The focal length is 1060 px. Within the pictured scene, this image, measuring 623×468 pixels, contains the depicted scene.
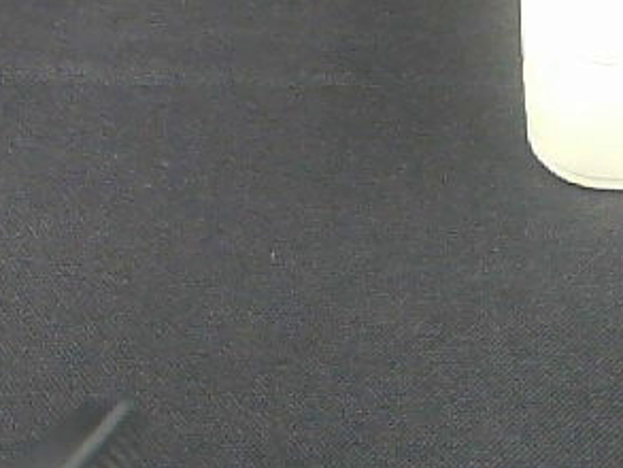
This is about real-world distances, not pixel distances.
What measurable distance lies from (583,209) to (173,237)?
0.167 m

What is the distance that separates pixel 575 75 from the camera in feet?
1.251

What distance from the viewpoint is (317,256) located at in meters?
0.425

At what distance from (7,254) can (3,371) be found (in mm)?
54

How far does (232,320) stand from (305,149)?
0.088 m

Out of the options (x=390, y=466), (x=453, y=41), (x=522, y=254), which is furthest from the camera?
(x=453, y=41)

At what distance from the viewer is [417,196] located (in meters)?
0.437

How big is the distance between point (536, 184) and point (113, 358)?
0.597 feet

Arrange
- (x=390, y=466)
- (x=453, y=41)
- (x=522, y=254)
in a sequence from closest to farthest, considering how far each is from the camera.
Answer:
(x=390, y=466), (x=522, y=254), (x=453, y=41)

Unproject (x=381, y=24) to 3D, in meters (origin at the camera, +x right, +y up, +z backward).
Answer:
(0.033, 0.100, -0.501)

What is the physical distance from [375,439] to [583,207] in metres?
0.130

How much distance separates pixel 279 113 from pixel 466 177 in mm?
91

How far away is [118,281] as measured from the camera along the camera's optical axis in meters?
0.429

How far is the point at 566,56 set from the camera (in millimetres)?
377

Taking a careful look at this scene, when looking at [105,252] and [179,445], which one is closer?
[179,445]

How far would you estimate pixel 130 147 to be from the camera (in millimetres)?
471

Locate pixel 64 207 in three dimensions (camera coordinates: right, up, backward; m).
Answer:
(-0.103, 0.011, -0.455)

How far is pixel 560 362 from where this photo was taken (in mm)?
384

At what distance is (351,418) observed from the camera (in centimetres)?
38.2

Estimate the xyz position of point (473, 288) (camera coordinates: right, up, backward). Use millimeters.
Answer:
(62, -21, -408)

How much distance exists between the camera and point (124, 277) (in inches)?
16.94

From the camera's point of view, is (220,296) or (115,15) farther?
(115,15)

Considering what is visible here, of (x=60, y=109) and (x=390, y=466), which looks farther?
(x=60, y=109)
